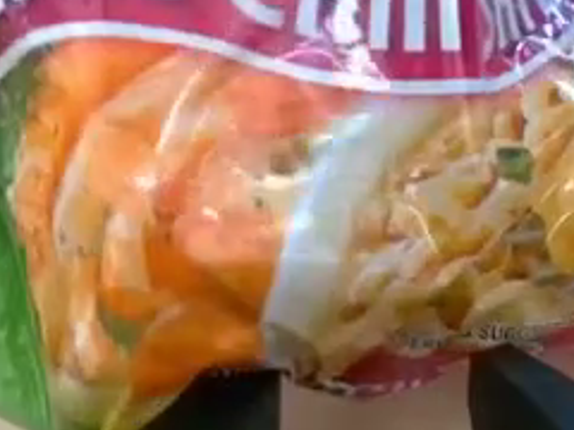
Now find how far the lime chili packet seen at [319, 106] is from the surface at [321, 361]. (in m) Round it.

0.03

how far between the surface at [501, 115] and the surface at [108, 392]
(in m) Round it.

0.05

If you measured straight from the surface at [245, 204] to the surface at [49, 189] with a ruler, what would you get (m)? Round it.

0.02

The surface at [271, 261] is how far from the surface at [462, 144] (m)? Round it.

0.03

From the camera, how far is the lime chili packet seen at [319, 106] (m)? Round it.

0.09

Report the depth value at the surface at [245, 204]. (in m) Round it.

0.08

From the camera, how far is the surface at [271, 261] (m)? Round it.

0.08

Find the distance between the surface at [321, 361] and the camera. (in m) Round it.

0.09

